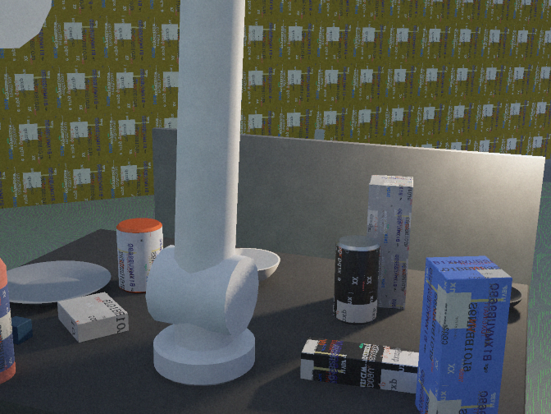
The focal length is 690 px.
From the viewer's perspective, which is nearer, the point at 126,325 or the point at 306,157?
the point at 126,325

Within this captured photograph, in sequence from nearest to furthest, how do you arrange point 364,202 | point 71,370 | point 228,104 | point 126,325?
1. point 228,104
2. point 71,370
3. point 126,325
4. point 364,202

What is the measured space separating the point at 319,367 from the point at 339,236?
0.721 meters

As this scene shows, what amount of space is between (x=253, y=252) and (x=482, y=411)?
584 mm

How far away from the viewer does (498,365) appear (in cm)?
73.2

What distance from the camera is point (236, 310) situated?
33.56 inches

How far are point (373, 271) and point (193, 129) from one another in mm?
362

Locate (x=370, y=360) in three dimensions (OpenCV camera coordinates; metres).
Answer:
(0.116, 0.188, 0.842)

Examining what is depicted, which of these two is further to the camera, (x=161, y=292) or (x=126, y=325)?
(x=126, y=325)

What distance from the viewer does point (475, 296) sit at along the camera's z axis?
708 mm

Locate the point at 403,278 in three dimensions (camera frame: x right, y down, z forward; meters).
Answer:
(0.199, 0.111, 1.071)

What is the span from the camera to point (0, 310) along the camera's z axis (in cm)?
83.5

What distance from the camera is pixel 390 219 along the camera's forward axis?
105.1 cm

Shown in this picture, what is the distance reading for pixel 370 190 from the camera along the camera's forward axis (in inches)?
41.14

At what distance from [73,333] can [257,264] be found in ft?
1.212

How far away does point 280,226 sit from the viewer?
1.607 metres

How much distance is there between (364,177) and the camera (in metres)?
1.508
